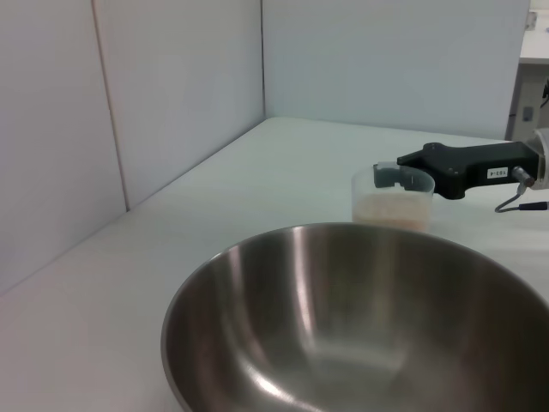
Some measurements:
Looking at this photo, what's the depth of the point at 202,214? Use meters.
0.597
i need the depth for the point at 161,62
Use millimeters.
615
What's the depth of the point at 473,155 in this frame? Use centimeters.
50.3
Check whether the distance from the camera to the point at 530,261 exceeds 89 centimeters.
nope
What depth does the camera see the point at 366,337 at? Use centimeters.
39.6
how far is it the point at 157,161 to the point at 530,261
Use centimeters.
42.2
